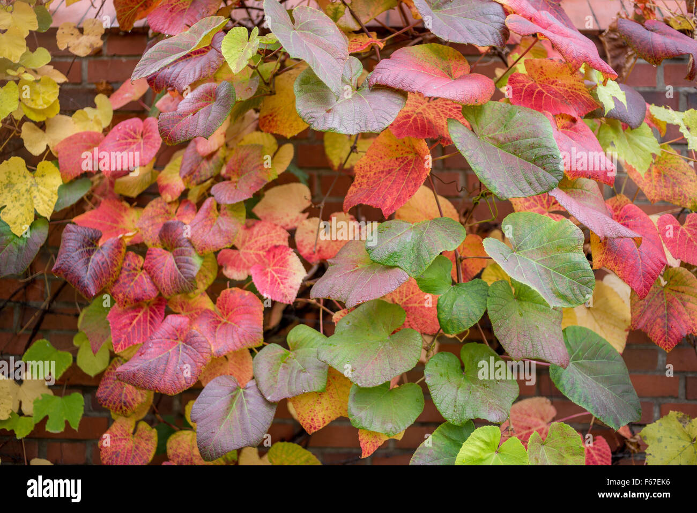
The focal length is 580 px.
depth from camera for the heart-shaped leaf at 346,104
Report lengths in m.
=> 1.062 metres
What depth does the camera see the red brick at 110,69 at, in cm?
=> 158.6 centimetres
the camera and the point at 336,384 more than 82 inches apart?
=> No
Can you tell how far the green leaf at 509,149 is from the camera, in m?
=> 1.077 metres
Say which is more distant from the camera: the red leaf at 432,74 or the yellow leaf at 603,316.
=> The yellow leaf
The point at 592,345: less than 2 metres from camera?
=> Yes
